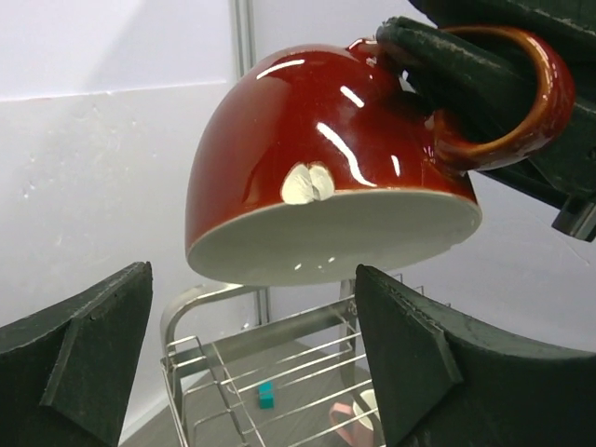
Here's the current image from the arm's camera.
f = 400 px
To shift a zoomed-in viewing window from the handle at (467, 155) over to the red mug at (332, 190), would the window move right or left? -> left
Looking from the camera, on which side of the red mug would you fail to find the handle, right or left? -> left
